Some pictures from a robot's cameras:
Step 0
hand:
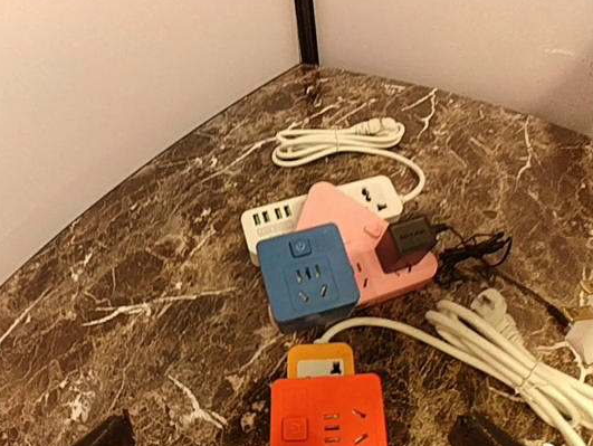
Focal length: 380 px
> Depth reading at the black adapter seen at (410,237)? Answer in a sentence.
It's 0.275 m away.
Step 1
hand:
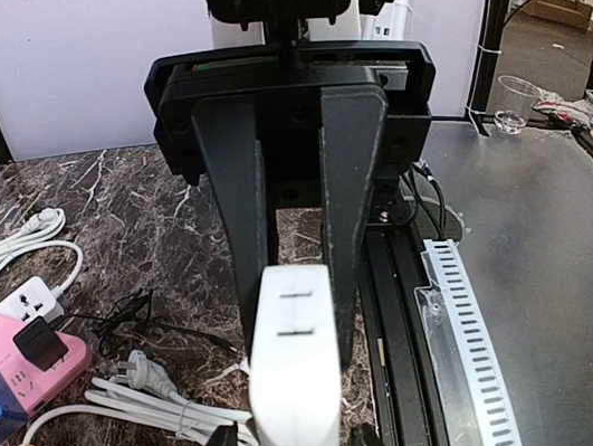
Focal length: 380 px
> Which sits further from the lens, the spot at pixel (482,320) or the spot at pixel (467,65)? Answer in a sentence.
The spot at pixel (467,65), it's more distant.
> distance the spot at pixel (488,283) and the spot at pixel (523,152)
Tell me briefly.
~0.350 m
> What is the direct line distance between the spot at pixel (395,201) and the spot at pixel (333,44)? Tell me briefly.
About 0.388 m.
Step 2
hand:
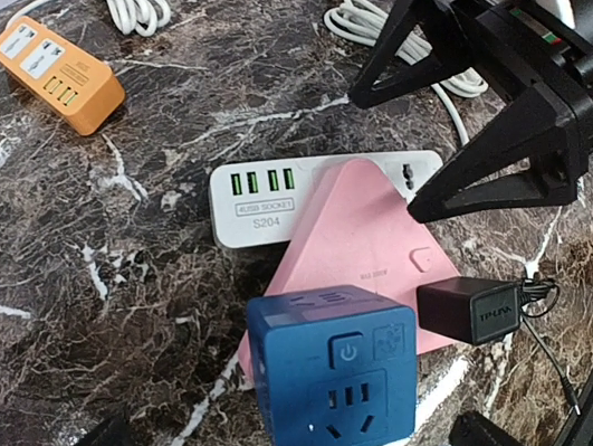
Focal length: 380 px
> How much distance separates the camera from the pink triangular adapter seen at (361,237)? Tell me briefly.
Approximately 0.200 m.
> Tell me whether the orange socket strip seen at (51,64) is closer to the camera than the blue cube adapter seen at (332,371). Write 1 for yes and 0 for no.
0
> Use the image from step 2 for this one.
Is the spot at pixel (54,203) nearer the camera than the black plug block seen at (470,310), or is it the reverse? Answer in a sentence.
The black plug block seen at (470,310) is closer to the camera.
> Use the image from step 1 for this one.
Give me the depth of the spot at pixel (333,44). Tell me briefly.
0.119 m.
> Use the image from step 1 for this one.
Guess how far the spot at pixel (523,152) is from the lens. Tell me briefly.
Roughly 0.606 m from the viewpoint.
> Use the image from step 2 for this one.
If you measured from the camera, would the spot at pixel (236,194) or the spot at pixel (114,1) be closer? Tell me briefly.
The spot at pixel (236,194).
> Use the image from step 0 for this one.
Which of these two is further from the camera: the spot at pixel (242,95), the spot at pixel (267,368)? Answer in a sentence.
It would be the spot at pixel (242,95).
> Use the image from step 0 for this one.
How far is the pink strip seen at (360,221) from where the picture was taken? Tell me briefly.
Looks like 0.331 m.
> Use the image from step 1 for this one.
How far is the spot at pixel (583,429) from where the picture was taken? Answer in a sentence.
The camera is 0.254 m from the spot at pixel (583,429).
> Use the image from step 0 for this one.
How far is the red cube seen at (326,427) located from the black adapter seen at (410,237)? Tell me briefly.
Approximately 0.153 m.
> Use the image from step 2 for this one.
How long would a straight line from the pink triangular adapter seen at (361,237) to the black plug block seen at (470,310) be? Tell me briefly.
Close to 0.068 m.
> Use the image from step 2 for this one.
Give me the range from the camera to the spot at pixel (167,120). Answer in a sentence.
It's about 0.278 m away.
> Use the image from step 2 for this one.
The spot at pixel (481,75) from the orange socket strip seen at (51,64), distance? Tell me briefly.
About 0.312 m, straight-line.
